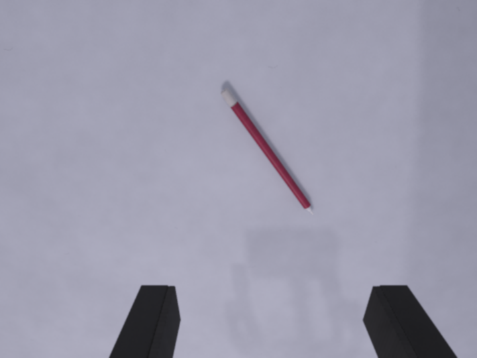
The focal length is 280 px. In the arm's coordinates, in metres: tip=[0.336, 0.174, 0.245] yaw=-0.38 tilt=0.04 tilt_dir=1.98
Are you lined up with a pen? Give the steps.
Pen: at (265, 148)
Where the gripper would land: (259, 150)
Offset right in the image ≈ 0.004 m
Offset up in the image ≈ 0.005 m
Image right, in the arm's axes = (cos(yaw), sin(yaw)) = (cos(-0.38), sin(-0.38)) = (0.929, -0.371)
Image up, in the arm's axes = (-sin(yaw), cos(yaw)) = (0.371, 0.929)
Move = offset right * image right + offset up * image up = 0.004 * (0.929, -0.371) + 0.005 * (0.371, 0.929) = (0.006, 0.003) m
New position = tip + move = (0.336, 0.174) + (0.006, 0.003) = (0.342, 0.177) m
Distance to move = sqrt(0.006^2 + 0.003^2) = 0.007 m
Lined up (within 0.02 m)? 0.007 < 0.02, so yes
